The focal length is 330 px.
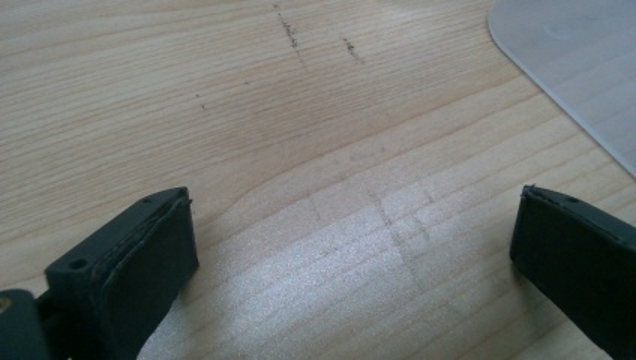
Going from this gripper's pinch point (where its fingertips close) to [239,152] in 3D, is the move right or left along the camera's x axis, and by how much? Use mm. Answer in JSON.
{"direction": "left", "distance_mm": 37}

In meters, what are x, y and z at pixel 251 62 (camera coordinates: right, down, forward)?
(-0.027, -0.047, 0.130)

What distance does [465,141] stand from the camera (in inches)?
4.46

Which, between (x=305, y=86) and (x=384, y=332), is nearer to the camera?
(x=384, y=332)

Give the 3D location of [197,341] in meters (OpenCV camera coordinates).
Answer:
(-0.032, 0.043, 0.086)

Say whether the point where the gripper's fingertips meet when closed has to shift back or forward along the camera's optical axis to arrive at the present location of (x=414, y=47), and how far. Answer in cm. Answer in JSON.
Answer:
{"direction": "forward", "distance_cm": 2.0}

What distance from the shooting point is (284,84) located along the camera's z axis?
125mm

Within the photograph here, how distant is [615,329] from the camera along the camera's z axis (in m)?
0.061

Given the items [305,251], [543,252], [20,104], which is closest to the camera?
[543,252]

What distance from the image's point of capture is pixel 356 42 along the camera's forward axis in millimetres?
135

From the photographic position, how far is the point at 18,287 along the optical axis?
9.2 cm

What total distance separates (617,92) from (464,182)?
76 mm

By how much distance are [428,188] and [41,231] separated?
0.402ft

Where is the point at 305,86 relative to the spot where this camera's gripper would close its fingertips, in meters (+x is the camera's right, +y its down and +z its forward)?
(-0.015, -0.043, 0.011)

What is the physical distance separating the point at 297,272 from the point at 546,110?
0.107 metres

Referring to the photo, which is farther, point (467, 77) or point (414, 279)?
point (467, 77)

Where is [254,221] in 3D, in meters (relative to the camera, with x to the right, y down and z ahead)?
(-0.020, 0.013, 0.101)

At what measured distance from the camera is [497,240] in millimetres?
98

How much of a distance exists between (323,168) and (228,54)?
65 mm

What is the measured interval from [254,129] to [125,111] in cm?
4.9

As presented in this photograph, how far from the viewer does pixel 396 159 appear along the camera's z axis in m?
0.110

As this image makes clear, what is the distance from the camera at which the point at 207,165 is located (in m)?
0.110

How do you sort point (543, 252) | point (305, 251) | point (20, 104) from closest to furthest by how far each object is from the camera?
point (543, 252) < point (305, 251) < point (20, 104)

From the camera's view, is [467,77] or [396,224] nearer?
[396,224]

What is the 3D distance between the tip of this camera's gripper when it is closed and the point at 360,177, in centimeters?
1.1

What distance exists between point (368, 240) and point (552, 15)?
0.134m

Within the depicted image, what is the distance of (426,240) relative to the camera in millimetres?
98
